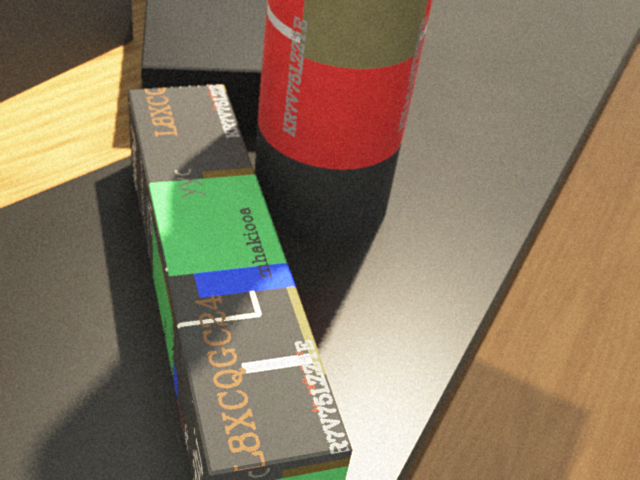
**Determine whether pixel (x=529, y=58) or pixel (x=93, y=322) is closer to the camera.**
pixel (x=93, y=322)

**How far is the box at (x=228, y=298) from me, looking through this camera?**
10.9 inches

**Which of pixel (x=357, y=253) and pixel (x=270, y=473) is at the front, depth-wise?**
pixel (x=270, y=473)

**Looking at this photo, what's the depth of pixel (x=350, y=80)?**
12.0 inches

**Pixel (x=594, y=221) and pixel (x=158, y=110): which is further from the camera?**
pixel (x=594, y=221)

